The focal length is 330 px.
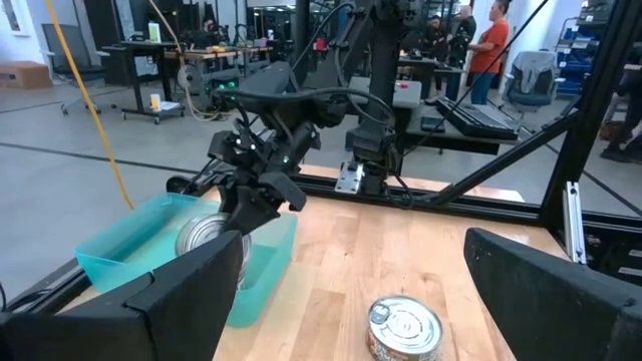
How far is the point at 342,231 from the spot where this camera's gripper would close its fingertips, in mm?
509

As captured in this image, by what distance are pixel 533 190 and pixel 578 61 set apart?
133.46 inches

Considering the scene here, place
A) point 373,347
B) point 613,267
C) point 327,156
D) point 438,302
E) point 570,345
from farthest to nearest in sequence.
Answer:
point 327,156 → point 613,267 → point 438,302 → point 373,347 → point 570,345

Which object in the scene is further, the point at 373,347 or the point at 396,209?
the point at 396,209

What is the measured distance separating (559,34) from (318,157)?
432.4cm

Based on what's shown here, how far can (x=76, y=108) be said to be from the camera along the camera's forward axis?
4649 mm

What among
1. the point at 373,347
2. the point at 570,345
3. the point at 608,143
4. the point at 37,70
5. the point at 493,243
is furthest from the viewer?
the point at 37,70

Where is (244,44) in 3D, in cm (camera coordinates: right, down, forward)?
(-128.6, -226.4, 524.9)

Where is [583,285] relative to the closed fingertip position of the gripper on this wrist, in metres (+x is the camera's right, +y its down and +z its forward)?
(0.042, 0.001, -0.044)

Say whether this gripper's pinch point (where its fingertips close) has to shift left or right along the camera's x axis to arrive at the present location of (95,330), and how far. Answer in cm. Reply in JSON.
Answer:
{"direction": "left", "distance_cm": 4.4}

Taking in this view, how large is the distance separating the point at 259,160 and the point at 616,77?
0.599 metres

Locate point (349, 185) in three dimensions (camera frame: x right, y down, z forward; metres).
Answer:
(0.059, 0.002, 0.747)

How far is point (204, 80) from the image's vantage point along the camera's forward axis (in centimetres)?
474.3

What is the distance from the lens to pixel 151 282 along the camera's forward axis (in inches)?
2.74

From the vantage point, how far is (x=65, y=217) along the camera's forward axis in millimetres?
2161

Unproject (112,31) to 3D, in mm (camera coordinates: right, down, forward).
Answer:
(-2900, -2101, 4427)

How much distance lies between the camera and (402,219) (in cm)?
66.7

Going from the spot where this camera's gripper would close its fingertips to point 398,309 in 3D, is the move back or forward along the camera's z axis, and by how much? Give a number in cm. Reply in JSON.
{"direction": "forward", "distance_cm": 28.7}

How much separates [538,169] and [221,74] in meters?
4.416

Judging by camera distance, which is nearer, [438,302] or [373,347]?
[373,347]

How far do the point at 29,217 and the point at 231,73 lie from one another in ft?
12.144

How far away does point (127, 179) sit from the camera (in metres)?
2.706

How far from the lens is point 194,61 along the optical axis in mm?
4650

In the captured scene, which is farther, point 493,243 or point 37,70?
point 37,70

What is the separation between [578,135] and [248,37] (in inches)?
219.18

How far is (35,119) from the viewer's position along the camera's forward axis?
13.359ft

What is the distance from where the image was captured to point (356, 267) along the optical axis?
0.520 m
